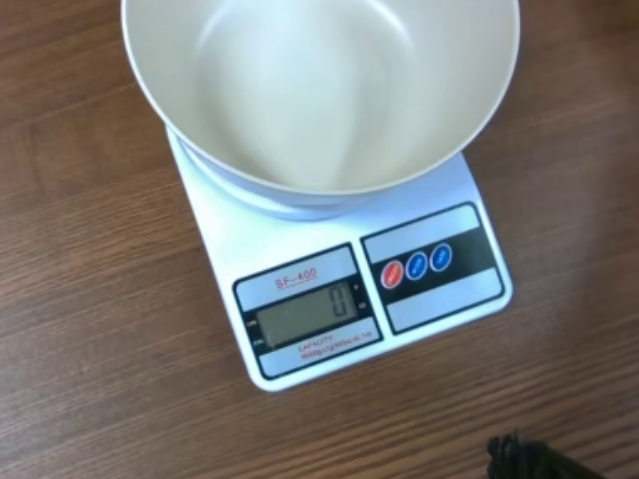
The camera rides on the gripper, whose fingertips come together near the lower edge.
Operator: Give the straight-line distance between the red button and the tool tip. Report lengths in inches. Reply in plain English.
Robot: The distance from the fingertips to the red button is 8.4 in.
Operator: from the fingertips, is the scale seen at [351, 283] under 10 in away
Return a boolean.
Robot: true
Operator: In this picture, the display is left of the gripper or right? Reply in plain English.
Robot: Relative to my fingers, the display is on my right.
Operator: how much further forward from the jaw tips to the display
Report lengths in inches. Reply in plain English.
Robot: Projected onto the approach axis, the distance from the fingertips to the display comes to 7.1 in.
